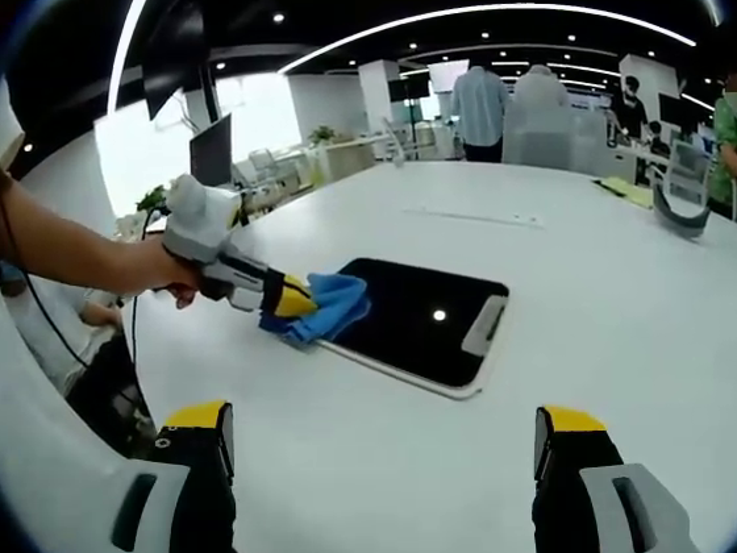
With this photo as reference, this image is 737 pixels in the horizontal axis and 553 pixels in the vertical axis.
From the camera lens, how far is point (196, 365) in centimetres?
27.7

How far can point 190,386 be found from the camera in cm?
24.7

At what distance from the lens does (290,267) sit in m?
0.449

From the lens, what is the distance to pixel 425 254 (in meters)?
0.402

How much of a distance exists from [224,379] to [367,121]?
644.7 cm

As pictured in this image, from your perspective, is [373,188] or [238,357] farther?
[373,188]

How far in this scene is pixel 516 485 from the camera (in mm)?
121

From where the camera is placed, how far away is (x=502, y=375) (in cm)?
20.1

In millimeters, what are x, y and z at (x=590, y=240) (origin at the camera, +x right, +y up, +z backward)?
(371, 65, -354)

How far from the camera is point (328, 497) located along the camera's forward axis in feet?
0.464

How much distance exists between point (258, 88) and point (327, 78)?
5.557 ft

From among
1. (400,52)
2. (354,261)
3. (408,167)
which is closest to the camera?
(354,261)

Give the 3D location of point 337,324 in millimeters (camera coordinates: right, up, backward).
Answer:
(-33, -51, -289)

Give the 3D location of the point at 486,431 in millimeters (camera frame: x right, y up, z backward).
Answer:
(84, -110, -163)

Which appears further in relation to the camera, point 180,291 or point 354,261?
point 354,261

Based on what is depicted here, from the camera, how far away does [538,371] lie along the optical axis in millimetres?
193

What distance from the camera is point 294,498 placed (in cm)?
14.2

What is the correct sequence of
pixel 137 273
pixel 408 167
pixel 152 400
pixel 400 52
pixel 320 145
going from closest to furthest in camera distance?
1. pixel 137 273
2. pixel 152 400
3. pixel 408 167
4. pixel 320 145
5. pixel 400 52

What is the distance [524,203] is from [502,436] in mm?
525

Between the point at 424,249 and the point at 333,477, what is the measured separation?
338mm

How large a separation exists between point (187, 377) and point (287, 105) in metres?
5.730

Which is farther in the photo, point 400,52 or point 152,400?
point 400,52

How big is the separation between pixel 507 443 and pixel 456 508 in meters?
0.059
